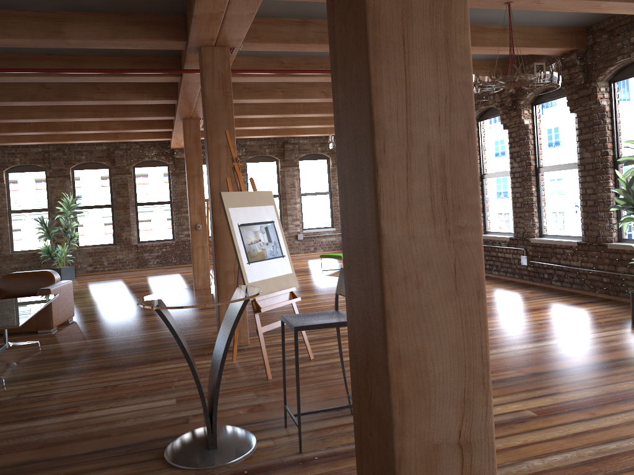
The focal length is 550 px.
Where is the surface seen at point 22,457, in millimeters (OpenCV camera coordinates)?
(-1769, 1479, 3296)

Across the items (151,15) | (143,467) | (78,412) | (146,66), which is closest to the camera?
(143,467)

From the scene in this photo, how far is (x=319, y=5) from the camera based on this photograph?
549 cm

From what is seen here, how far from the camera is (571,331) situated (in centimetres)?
536

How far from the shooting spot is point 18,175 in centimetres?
1356

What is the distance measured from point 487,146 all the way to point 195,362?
645 centimetres

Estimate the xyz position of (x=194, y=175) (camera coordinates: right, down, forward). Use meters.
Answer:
(-2.19, -0.65, 9.82)

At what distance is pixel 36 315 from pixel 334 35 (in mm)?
6700

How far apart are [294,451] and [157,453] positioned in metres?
0.82

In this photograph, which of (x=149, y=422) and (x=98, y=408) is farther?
(x=98, y=408)

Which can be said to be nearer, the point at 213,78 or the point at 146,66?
the point at 213,78

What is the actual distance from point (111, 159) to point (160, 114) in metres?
4.96

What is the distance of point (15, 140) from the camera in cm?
1167

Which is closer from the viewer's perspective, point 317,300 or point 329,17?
point 329,17

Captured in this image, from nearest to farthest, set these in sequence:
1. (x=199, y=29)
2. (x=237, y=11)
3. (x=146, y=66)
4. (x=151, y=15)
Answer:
(x=237, y=11), (x=199, y=29), (x=151, y=15), (x=146, y=66)

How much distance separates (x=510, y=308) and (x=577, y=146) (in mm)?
2375

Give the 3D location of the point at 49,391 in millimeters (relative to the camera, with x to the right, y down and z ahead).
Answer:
(-2214, 1490, 4545)

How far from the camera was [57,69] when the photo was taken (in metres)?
5.92

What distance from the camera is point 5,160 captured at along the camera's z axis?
523 inches

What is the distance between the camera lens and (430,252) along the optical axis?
1.38 meters

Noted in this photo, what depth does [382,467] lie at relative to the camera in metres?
1.42

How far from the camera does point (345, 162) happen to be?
153 centimetres

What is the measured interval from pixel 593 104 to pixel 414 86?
6.46 meters
